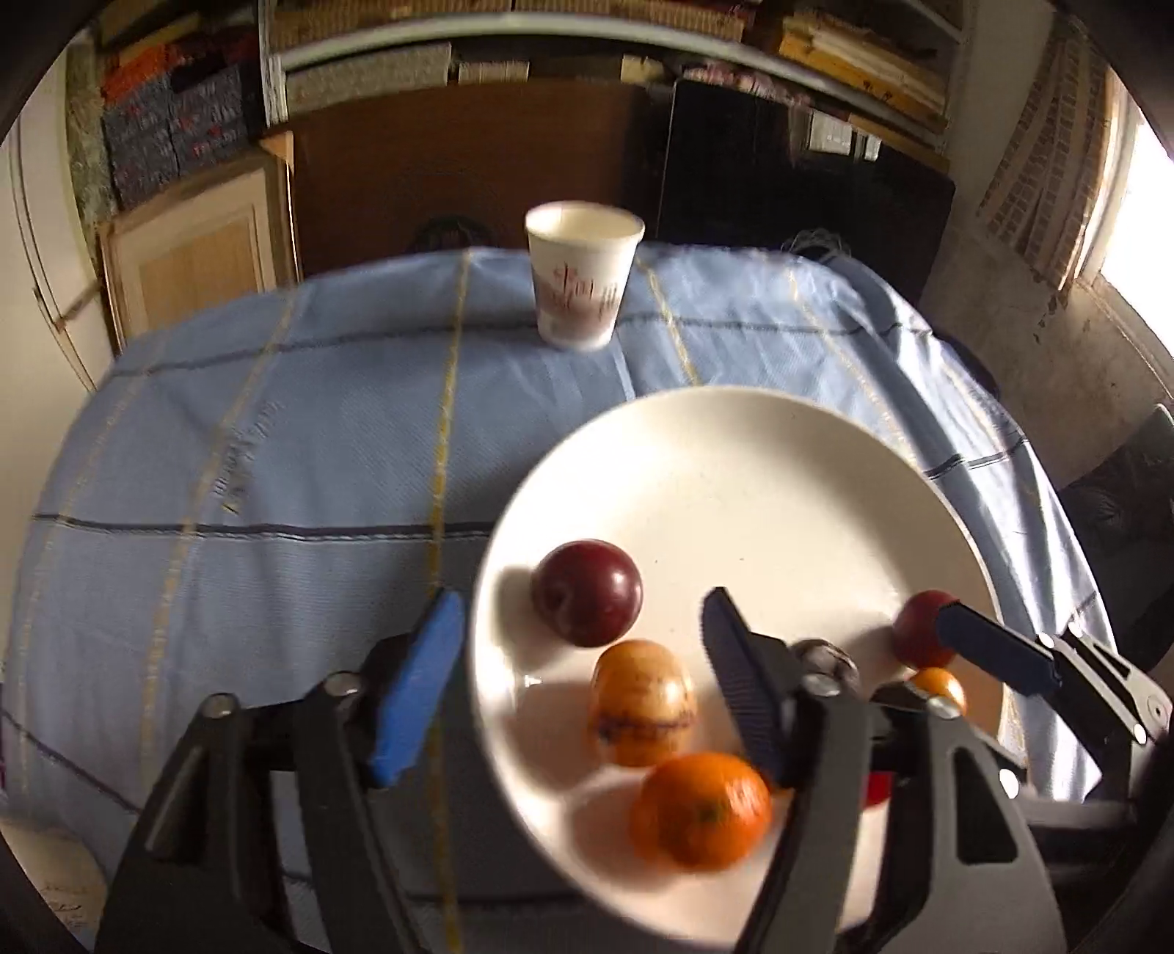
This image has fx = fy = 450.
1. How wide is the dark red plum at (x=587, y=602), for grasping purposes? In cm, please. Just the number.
3.8
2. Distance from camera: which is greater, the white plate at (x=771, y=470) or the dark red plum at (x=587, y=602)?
white plate
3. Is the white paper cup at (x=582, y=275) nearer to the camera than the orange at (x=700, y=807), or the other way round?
orange
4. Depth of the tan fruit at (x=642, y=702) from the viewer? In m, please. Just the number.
0.118
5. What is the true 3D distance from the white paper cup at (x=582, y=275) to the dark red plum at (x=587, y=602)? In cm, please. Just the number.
18.9
